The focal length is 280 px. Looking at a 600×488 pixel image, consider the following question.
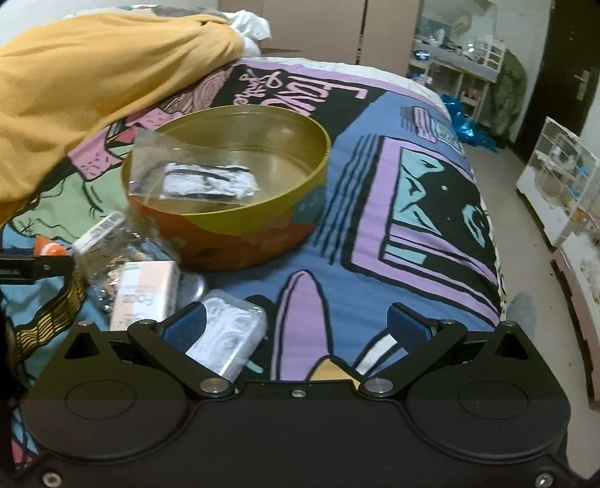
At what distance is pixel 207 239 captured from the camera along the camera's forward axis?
26.2 centimetres

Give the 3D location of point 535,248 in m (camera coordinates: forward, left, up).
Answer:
(1.215, -1.413, -0.080)

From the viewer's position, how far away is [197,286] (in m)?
0.263

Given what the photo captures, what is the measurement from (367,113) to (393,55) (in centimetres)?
180.9

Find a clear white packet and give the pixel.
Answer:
(229,344)

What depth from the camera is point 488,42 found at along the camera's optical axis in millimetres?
1663

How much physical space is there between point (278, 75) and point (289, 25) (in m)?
1.559

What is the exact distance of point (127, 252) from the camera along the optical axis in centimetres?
25.9

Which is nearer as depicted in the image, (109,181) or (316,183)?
(316,183)

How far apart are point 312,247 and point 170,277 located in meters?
0.167

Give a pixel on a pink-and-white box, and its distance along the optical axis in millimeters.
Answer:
(148, 297), 215 millimeters

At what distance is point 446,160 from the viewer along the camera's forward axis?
49.6cm

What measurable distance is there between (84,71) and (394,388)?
28.88 inches

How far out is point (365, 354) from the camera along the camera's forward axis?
0.233 metres

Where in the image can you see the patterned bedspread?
[394,233]

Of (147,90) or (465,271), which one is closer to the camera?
(465,271)

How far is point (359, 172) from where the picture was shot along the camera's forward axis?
17.34 inches

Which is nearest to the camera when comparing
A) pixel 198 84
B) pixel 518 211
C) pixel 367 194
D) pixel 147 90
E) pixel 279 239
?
pixel 279 239

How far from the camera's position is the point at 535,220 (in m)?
1.404

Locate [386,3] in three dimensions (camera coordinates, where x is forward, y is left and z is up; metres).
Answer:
(1.547, -0.694, 1.821)
